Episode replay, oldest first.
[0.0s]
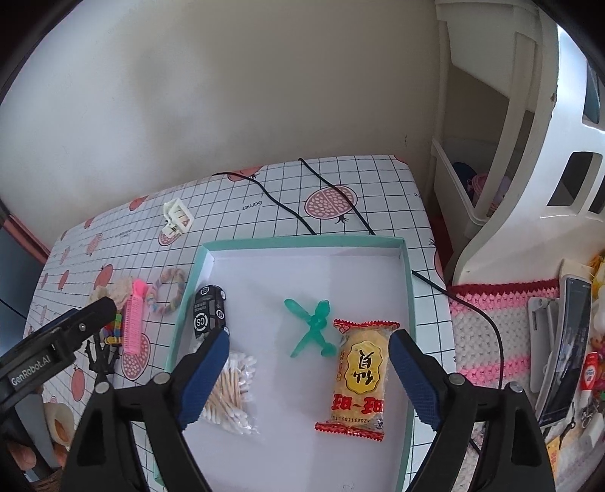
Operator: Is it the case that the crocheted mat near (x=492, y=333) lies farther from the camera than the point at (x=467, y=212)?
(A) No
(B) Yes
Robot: (A) No
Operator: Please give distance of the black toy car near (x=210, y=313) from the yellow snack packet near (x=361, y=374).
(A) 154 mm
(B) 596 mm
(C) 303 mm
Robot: (A) 154 mm
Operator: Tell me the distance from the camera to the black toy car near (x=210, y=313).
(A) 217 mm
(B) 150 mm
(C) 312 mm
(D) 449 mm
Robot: (A) 217 mm
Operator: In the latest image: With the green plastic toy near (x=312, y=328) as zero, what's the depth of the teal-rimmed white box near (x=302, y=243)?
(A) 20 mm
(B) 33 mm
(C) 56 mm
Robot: (B) 33 mm
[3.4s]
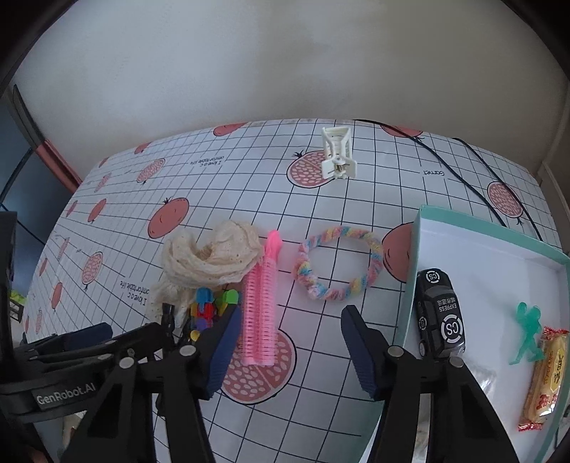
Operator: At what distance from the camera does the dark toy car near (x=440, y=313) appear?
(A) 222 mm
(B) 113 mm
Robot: (B) 113 mm
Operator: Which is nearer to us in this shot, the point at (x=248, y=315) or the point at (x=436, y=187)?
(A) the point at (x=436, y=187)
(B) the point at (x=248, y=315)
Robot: (B) the point at (x=248, y=315)
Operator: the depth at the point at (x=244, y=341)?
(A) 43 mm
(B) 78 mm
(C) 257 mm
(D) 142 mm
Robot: (D) 142 mm
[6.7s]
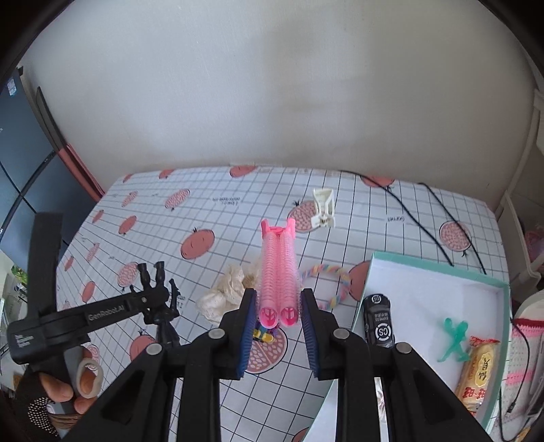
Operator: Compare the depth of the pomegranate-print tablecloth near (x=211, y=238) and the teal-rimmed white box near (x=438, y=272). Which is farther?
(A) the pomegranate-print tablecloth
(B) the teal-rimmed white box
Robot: (A) the pomegranate-print tablecloth
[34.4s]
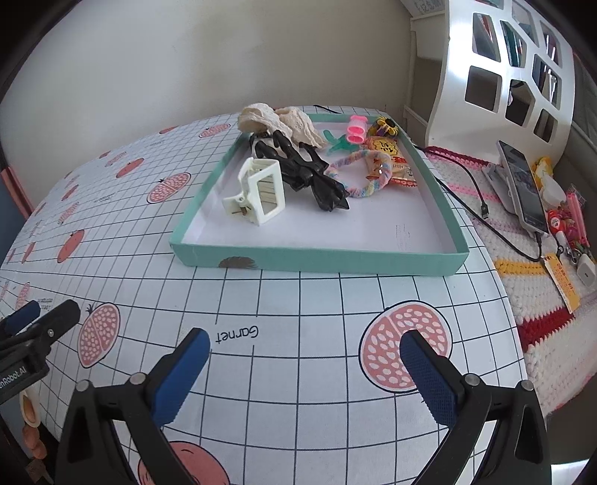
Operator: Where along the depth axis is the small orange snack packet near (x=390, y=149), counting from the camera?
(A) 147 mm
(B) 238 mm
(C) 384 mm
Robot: (B) 238 mm
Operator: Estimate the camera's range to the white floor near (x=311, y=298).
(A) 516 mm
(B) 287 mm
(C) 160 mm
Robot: (C) 160 mm
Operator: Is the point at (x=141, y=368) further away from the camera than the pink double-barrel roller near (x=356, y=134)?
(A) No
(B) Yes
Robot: (A) No
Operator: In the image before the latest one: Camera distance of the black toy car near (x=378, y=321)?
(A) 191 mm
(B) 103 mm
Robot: (A) 191 mm
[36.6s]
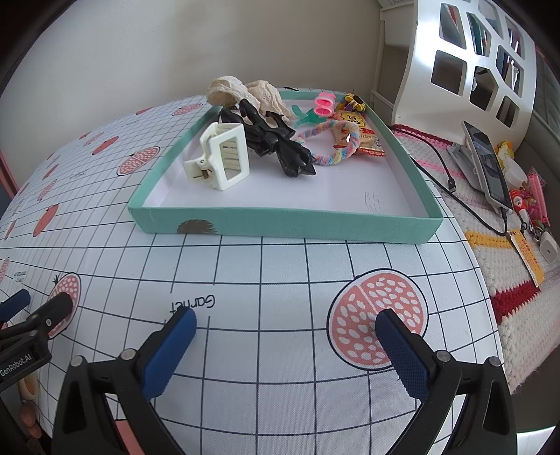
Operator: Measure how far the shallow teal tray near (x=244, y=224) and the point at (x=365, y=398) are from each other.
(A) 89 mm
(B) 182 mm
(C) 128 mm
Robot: (C) 128 mm
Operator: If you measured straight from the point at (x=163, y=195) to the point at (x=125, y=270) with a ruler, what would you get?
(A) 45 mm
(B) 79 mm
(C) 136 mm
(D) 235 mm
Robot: (B) 79 mm
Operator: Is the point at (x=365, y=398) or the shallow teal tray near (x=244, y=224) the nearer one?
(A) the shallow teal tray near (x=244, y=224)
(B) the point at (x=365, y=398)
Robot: (B) the point at (x=365, y=398)
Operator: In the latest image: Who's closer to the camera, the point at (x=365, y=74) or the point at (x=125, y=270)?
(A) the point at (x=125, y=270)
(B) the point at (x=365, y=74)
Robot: (A) the point at (x=125, y=270)
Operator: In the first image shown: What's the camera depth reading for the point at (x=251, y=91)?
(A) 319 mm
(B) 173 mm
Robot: (A) 319 mm
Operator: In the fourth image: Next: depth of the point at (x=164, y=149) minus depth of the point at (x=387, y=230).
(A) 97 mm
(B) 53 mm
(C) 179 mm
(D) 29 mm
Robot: (C) 179 mm
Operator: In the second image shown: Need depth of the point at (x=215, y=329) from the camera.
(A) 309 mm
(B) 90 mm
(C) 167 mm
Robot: (B) 90 mm
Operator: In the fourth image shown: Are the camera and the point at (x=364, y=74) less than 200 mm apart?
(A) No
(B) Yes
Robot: (A) No
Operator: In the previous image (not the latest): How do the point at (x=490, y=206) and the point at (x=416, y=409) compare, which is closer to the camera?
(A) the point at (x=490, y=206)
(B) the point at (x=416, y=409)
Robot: (B) the point at (x=416, y=409)
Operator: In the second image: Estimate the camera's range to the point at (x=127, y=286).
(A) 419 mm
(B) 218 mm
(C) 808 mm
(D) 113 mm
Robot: (B) 218 mm
